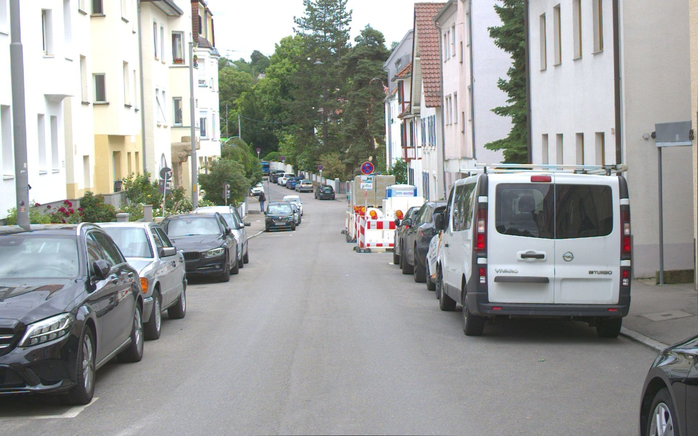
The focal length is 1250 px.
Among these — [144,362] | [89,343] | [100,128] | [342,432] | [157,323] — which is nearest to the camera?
[342,432]

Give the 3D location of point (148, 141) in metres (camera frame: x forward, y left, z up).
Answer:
(52.00, 8.29, 2.97)

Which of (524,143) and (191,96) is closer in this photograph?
(524,143)

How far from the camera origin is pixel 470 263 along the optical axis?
51.7 feet

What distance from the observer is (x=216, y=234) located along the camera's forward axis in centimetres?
2641

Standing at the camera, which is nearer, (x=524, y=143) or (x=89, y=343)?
(x=89, y=343)

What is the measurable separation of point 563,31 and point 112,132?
21240 millimetres

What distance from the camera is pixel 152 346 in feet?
42.4

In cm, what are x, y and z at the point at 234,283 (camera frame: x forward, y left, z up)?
(2526, 227, -141)

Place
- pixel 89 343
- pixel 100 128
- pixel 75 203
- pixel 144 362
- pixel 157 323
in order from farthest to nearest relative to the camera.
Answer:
pixel 100 128
pixel 75 203
pixel 157 323
pixel 144 362
pixel 89 343

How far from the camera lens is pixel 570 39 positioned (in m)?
28.8

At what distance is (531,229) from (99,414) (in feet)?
20.3

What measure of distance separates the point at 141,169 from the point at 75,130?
13878 millimetres

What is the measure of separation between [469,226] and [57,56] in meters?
21.3

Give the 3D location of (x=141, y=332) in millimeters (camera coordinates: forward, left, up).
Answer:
(12442, 2046, -1178)

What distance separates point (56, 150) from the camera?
34.5m

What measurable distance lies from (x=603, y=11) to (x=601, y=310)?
474 inches

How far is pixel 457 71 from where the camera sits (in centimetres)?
5655

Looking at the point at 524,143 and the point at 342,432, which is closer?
the point at 342,432

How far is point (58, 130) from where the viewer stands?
1362 inches

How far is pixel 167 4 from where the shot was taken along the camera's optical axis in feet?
192

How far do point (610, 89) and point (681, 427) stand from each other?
18560 mm

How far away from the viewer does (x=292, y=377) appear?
37.4ft
